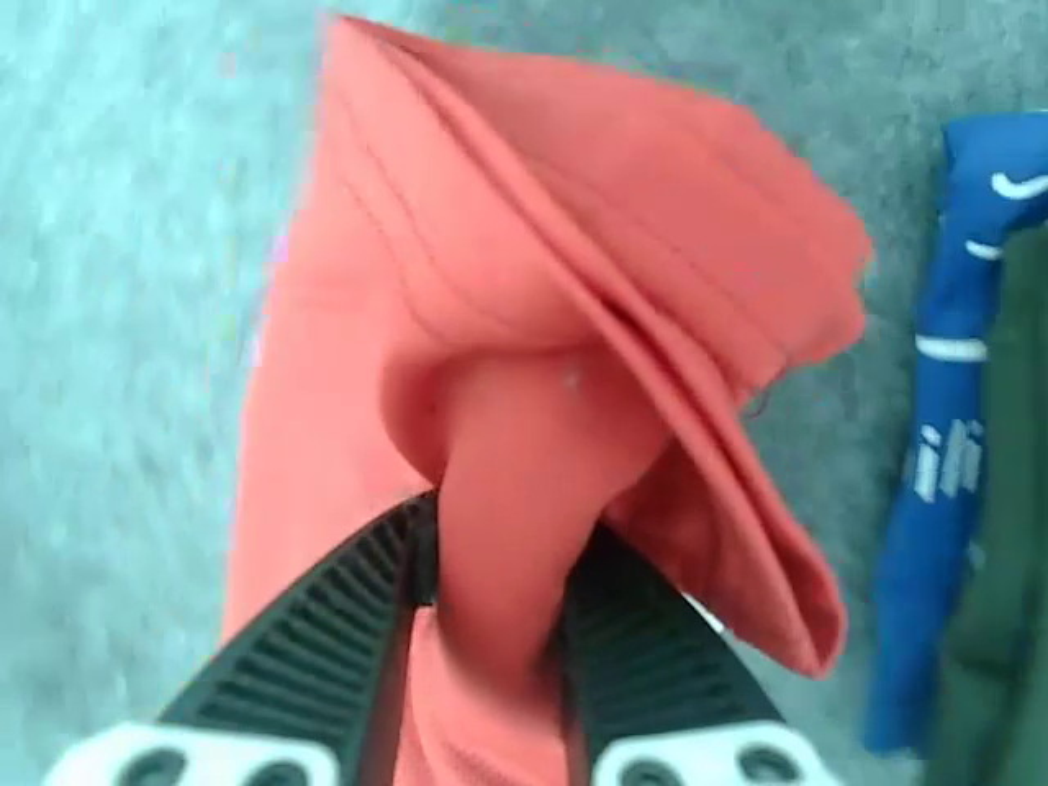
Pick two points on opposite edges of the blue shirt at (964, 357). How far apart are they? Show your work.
True size ≈ 15.8 cm
Edges: (897, 749), (1006, 113)
Apparent size = √((1006 − 897)² + (749 − 113)²) = 645 px
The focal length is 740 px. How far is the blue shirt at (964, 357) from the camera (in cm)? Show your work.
Depth = focal length × true size / apparent size = 740 × 15.8 / 645 = 18.1 cm
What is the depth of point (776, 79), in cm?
17.3
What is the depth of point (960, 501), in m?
0.175
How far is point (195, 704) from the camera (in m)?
0.082
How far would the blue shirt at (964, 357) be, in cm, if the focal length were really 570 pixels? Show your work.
Depth = focal length × true size / apparent size = 570 × 15.8 / 645 = 14.0 cm
